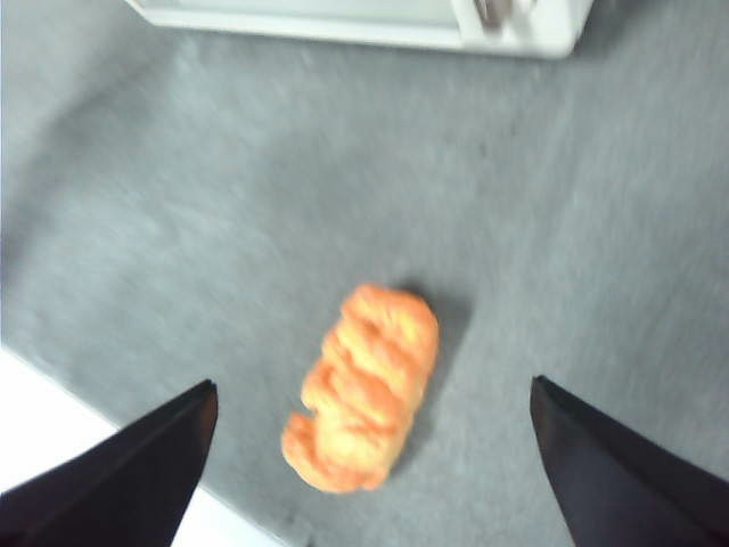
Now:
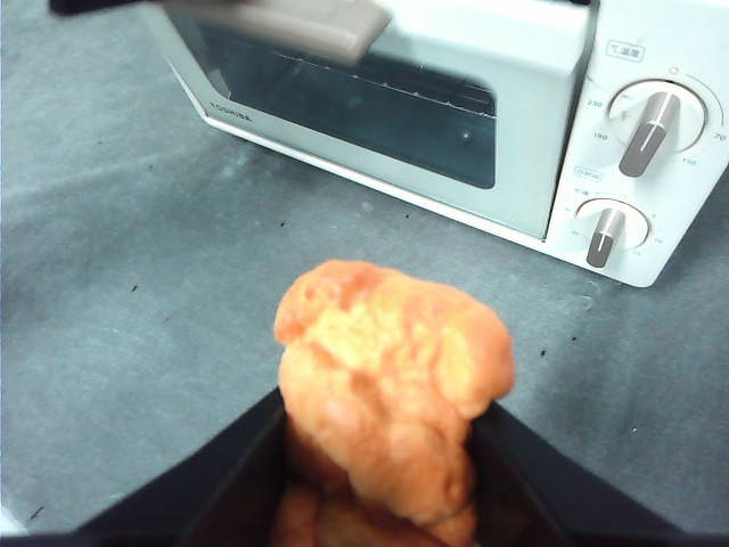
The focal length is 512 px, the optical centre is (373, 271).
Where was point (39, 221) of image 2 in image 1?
[44, 157]
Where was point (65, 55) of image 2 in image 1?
[38, 5]
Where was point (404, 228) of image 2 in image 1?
[345, 70]
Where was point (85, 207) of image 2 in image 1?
[76, 134]
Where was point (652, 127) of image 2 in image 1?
out of view
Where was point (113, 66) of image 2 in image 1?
[77, 1]
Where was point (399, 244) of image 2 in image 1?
[341, 87]
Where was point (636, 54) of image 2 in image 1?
out of view
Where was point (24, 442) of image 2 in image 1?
[66, 335]
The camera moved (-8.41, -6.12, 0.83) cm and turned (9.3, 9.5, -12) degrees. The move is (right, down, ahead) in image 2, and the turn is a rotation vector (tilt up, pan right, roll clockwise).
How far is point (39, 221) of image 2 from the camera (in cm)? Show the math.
In image 1: (44, 157)
Lens distortion: small
With the camera's turn undone = (44, 157) rotated by (-9.3, -9.5, 12) degrees = (-49, 152)
Shift in x = -49 - 39 = -88 px
Pixels from centre = -49 - 373 = -422 px
Depth = (focal length × move right - pixels from centre × move ahead) / shift = (512 × (-8.41) - (-422) × 0.83) / (-88) = (-4305.92 - (-350.26)) / (-88) = -3955.66 / (-88) = 45.0 cm
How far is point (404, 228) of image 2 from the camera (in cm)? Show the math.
In image 1: (345, 70)
Lens distortion: small
With the camera's turn undone = (345, 70) rotated by (-9.3, -9.5, 12) degrees = (295, 148)
Shift in x = 295 - 404 = -109 px
Pixels from centre = 295 - 373 = -78 px
Depth = (focal length × move right - pixels from centre × move ahead) / shift = (512 × (-8.41) - (-78) × 0.83) / (-109) = (-4305.92 - (-64.74)) / (-109) = -4241.18 / (-109) = 38.9 cm
